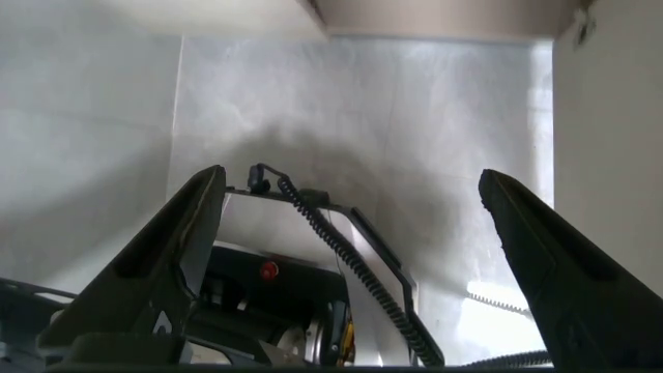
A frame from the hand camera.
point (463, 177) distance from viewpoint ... 671 millimetres.
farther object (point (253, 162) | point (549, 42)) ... Point (253, 162).
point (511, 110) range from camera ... 613 millimetres.
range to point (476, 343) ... 762 millimetres.
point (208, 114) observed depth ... 827 millimetres.
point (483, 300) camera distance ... 730 millimetres.
